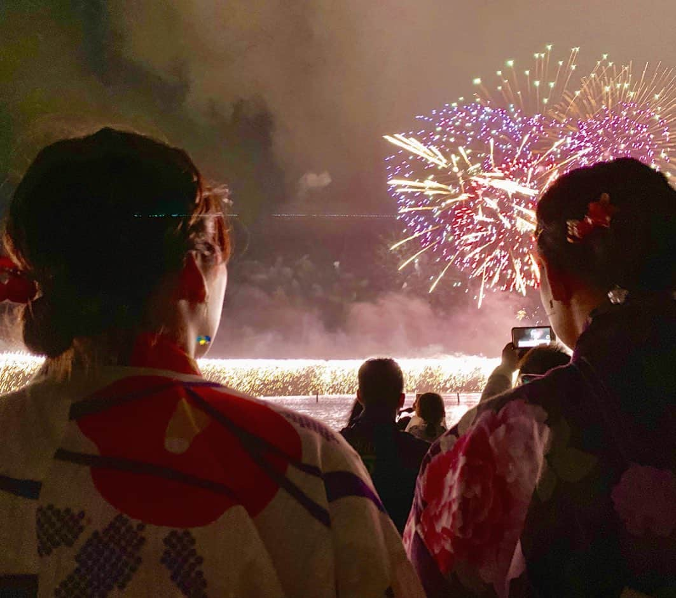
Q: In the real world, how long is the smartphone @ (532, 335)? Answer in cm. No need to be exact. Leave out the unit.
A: 15
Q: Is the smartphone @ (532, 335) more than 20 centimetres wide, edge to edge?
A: no
